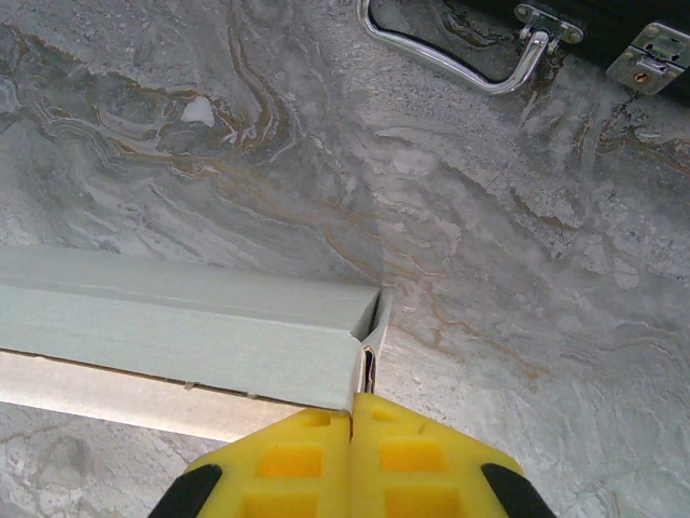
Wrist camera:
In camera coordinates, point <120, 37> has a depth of 10.5 inches.
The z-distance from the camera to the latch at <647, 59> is 7.6 inches.
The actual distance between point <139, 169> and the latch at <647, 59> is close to 10.8 inches.
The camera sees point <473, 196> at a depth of 9.0 inches.
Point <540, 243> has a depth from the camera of 8.8 inches.
